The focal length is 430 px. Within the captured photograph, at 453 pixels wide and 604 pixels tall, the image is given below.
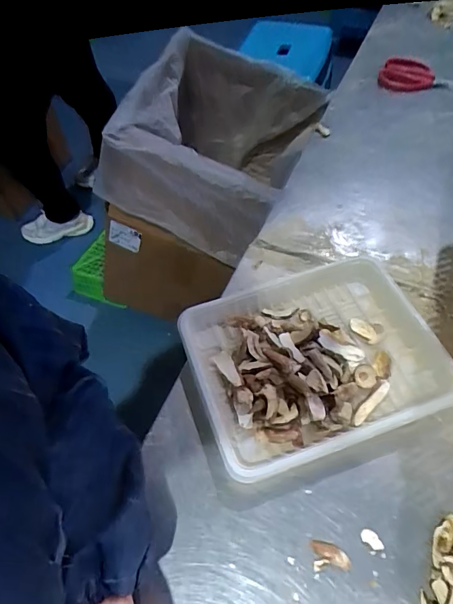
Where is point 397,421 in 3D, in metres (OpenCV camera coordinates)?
(0.166, 0.116, 0.417)

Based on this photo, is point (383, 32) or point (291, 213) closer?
point (291, 213)

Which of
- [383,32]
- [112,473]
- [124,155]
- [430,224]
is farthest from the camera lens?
[124,155]

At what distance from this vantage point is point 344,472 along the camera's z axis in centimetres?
42.3

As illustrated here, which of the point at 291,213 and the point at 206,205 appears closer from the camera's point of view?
the point at 291,213

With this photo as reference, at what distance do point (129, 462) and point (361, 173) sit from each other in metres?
0.508

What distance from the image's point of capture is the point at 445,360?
451 millimetres

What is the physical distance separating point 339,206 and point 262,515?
15.96 inches

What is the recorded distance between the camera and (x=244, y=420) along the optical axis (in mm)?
446

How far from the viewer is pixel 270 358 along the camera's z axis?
0.454 m

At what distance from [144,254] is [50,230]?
74.3 centimetres

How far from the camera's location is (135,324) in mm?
1439

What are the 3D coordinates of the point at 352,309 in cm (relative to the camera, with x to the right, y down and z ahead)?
(15.6, 1.0, 52.8)

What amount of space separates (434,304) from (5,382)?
1.551ft

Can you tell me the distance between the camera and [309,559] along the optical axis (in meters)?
0.381

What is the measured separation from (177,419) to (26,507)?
0.234 meters

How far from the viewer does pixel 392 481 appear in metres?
0.416

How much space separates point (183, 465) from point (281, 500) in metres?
0.105

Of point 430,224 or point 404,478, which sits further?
point 430,224

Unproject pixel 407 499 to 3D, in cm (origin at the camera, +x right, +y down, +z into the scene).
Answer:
(17.2, 18.8, 40.8)

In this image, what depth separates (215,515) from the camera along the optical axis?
41.1 cm

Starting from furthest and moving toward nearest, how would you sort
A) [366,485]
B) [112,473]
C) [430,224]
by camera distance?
1. [430,224]
2. [366,485]
3. [112,473]

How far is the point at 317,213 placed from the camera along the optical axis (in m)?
0.594
